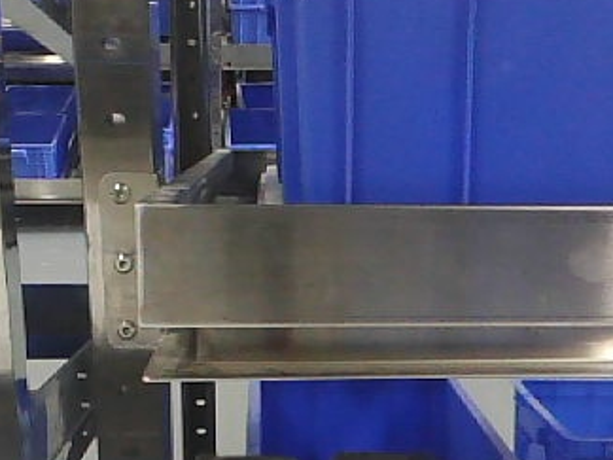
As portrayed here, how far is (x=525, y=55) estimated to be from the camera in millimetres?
534

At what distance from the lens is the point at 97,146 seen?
63.5cm

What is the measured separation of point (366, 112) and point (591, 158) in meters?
0.14

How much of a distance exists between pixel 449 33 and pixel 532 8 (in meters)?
0.05

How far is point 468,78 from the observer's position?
1.743 feet

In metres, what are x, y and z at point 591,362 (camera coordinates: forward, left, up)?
(0.563, -0.172, -0.080)

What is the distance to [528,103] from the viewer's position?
0.54 metres

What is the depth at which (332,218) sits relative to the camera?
1.713ft

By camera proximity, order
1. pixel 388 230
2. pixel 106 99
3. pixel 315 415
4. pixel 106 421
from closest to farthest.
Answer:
pixel 388 230
pixel 106 99
pixel 106 421
pixel 315 415

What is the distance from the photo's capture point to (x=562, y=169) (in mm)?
546

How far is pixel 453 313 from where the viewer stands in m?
0.53

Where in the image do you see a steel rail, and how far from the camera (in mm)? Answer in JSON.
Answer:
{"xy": [523, 265], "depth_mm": 530}

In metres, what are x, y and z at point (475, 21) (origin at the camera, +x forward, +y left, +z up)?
(0.527, -0.094, 0.116)

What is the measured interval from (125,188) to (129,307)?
0.285 ft

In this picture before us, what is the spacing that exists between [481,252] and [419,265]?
0.04m

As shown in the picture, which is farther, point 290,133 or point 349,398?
point 349,398

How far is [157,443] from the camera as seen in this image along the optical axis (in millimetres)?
701

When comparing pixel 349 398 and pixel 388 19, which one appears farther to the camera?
pixel 349 398
